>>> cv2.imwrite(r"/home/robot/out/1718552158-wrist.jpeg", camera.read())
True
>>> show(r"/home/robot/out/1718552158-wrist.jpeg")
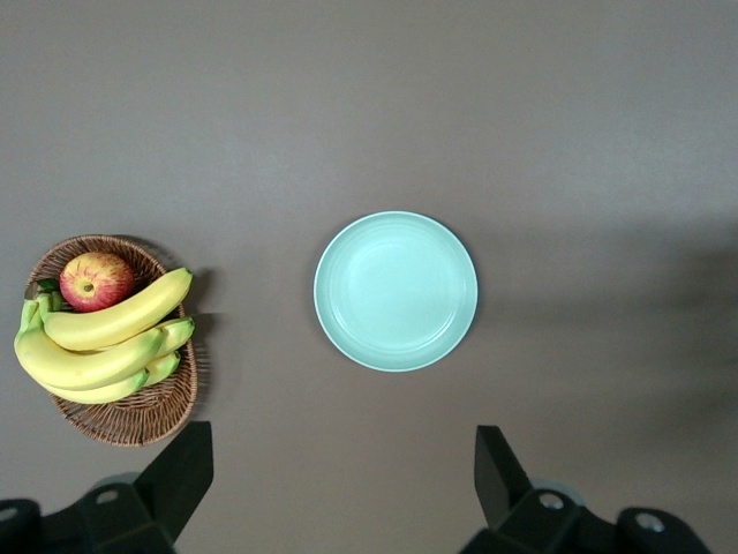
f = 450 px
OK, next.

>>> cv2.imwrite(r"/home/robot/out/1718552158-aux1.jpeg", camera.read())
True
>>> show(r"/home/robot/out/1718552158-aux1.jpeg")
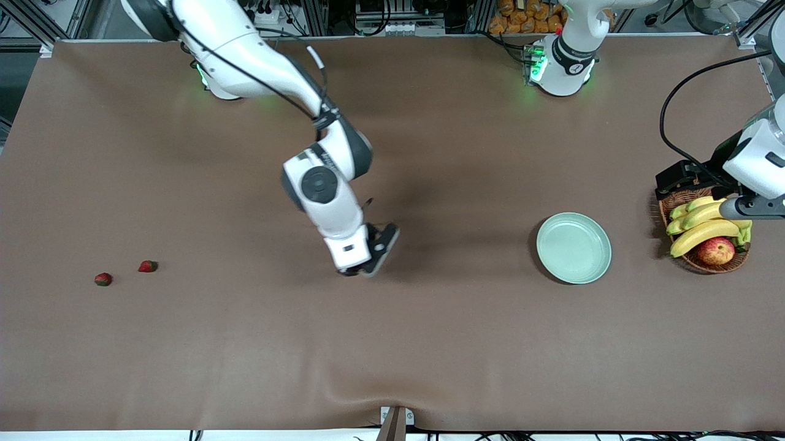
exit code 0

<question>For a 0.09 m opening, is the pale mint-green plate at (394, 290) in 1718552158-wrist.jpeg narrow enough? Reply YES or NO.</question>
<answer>NO</answer>
